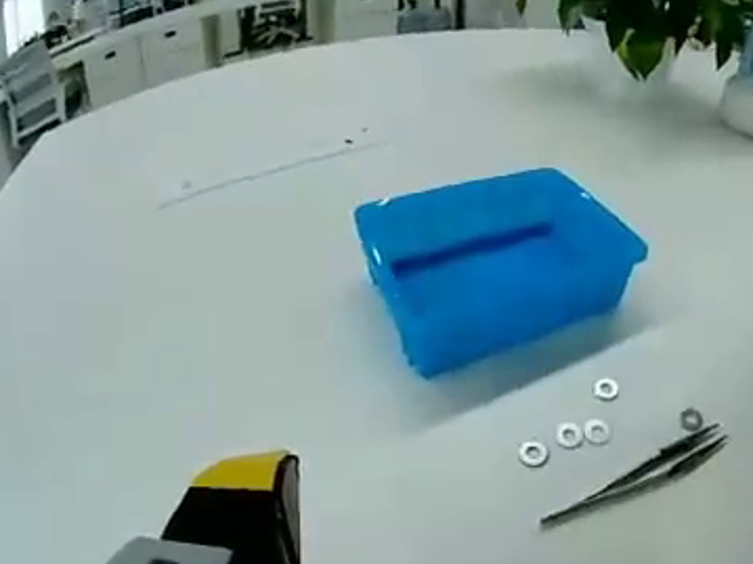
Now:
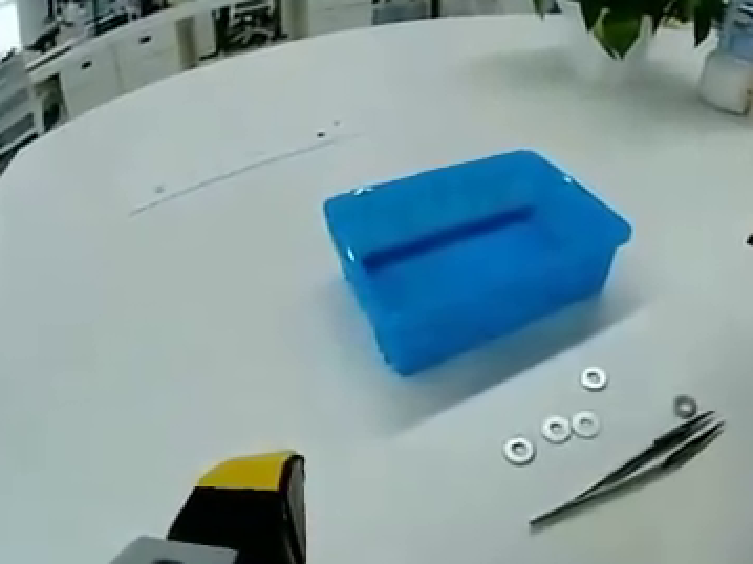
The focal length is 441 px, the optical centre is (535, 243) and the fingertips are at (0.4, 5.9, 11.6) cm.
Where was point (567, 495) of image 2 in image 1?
[577, 496]
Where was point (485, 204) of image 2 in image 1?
[507, 219]
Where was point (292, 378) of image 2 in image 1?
[316, 377]
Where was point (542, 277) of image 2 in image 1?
[560, 291]
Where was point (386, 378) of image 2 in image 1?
[409, 380]
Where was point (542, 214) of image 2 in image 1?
[561, 230]
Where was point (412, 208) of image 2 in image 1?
[437, 219]
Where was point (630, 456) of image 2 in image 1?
[638, 462]
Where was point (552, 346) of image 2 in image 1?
[568, 357]
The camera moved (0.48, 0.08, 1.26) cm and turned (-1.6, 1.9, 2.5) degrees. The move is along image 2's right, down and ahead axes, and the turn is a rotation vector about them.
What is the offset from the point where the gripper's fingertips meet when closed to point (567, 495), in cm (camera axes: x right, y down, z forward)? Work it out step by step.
Match in image 1: (577, 496)
Lens distortion: too large to triangulate
Estimated depth: about 19.3 cm
Right of the camera: about 1.6 cm
Down from the camera: about 12.5 cm
From the fingertips = (right, down, depth) - fingertips = (1.6, 12.5, 19.3) - (0.4, 5.9, 11.6) = (1.2, 6.6, 7.7) cm
Would the fingertips close on that exact spot? no
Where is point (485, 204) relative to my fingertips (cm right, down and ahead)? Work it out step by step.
Match in image 1: (507, 219)
Lens distortion: small
Without the rotation = (507, 219) rotated by (1.6, -1.9, -2.5) degrees = (491, 208)
Disparity in x = 491 - 485 = 6 px, too small to triangulate
Estimated depth: about 34.3 cm
Right of the camera = (x - centre x) * depth / focal length = (485 - 535) * 34.3 / 441 = -3.9 cm
Down from the camera = (y - centre y) * depth / focal length = (204 - 243) * 34.3 / 441 = -3.0 cm
From the fingertips = (right, down, depth) - fingertips = (-3.9, -3.0, 34.3) - (0.4, 5.9, 11.6) = (-4.3, -8.9, 22.7) cm
Would the fingertips close on that exact spot? no
